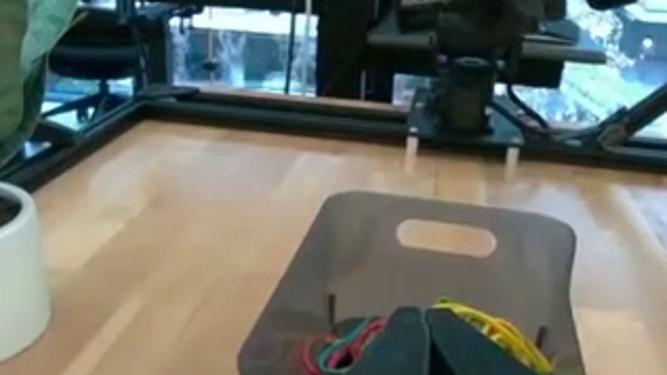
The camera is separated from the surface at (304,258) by 358 millimeters.
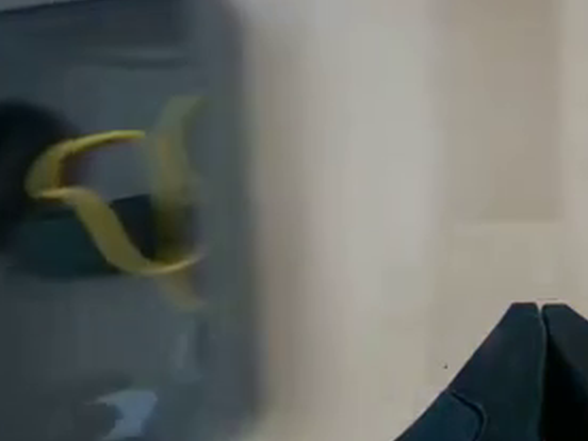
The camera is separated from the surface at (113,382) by 261 millimeters.
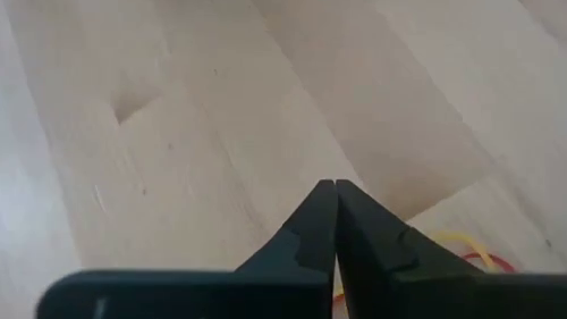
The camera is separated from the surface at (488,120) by 139 millimeters.
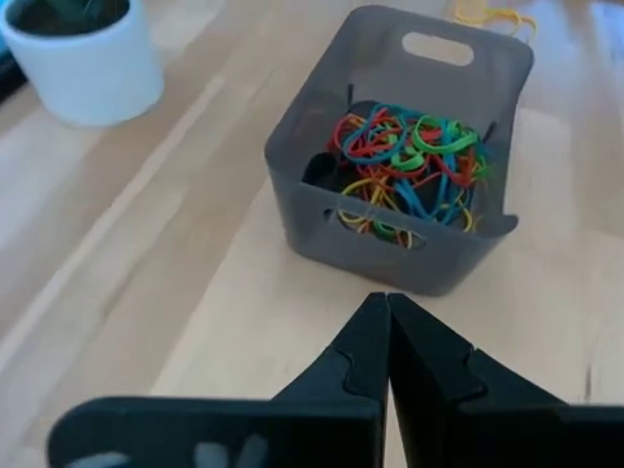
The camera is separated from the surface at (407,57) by 340 millimeters.
